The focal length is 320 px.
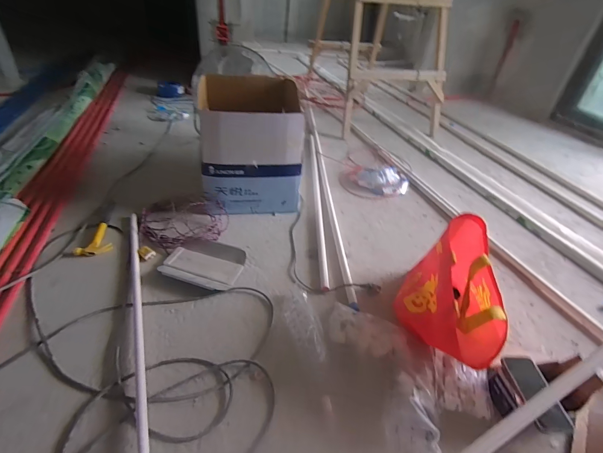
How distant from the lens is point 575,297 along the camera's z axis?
1109 mm

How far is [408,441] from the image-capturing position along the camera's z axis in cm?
68.1

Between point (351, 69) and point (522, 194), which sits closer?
point (522, 194)

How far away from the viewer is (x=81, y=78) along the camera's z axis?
6.746 feet

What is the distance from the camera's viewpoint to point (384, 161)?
176.9 cm

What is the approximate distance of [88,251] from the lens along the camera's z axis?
3.375 ft

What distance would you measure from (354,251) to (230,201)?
49.9 cm

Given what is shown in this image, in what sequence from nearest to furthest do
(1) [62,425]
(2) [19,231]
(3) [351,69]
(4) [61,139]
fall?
(1) [62,425]
(2) [19,231]
(4) [61,139]
(3) [351,69]

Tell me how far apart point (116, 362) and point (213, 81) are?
113.5 centimetres

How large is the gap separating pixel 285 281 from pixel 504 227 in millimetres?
994

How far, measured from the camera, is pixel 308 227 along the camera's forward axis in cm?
125.2

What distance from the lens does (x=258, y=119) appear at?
1025mm

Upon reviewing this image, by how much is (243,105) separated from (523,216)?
4.374 ft

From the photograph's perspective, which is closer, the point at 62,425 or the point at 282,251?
the point at 62,425

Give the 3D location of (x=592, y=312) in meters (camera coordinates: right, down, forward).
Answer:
(0.950, 0.280, 1.053)

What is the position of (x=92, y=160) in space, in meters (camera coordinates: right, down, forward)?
(-0.947, -0.298, 1.462)

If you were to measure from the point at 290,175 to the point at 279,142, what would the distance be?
0.503 feet

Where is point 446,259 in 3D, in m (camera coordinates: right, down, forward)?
(0.360, 0.081, 0.797)

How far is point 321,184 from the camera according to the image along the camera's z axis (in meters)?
1.500

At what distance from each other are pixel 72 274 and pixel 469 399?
1120mm

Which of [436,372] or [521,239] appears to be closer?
[436,372]

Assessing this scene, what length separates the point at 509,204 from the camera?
1446mm

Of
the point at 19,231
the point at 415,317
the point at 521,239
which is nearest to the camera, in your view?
the point at 415,317
